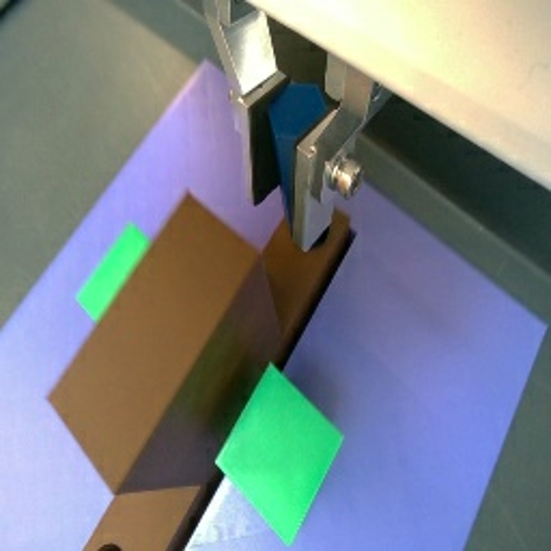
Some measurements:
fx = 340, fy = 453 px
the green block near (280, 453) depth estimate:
10.7 cm
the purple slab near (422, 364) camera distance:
16.5 cm
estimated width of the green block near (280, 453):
3.1 cm
